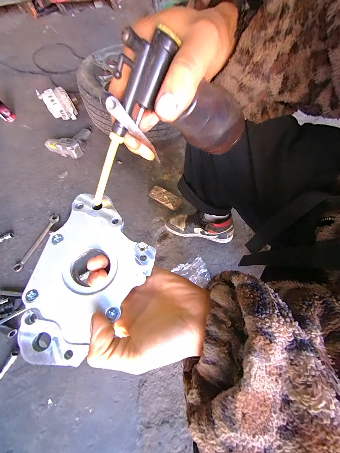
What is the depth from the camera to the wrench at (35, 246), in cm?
67.3
